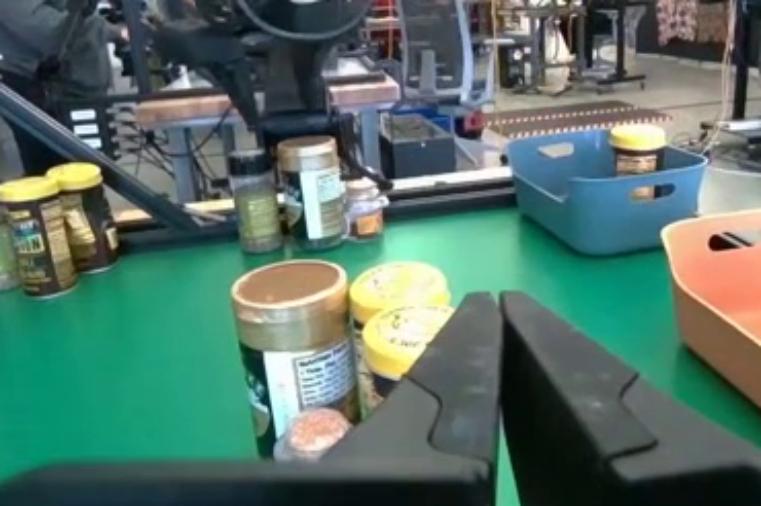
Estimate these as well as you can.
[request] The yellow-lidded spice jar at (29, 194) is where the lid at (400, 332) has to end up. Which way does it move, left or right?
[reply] Left
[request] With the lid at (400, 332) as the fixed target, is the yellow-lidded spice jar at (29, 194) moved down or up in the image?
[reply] Down
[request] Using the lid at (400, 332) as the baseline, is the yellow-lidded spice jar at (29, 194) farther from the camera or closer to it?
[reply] Farther
